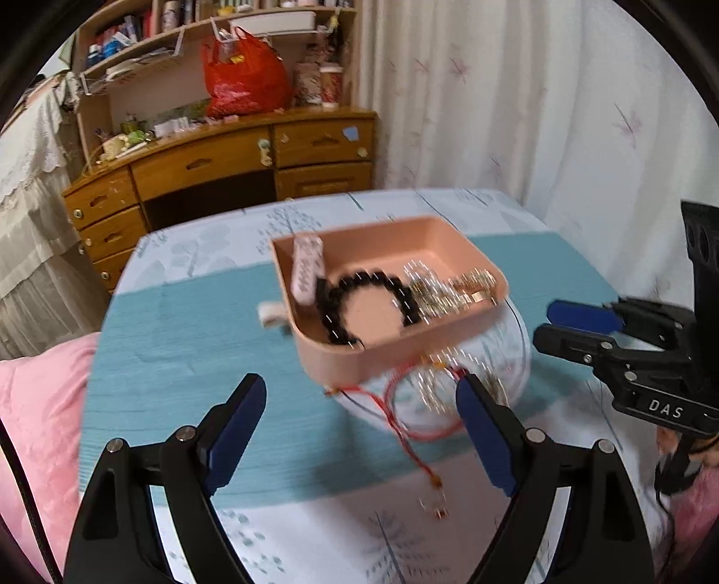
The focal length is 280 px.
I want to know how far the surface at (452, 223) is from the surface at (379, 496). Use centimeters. roughly 34.3 centimeters
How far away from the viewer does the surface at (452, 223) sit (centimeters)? roughly 36.1 centimeters
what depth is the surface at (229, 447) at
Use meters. roughly 0.073 meters
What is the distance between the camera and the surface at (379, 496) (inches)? roughly 5.5 inches
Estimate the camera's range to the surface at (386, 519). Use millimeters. roughly 128 millimeters
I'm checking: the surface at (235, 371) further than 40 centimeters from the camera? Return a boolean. false
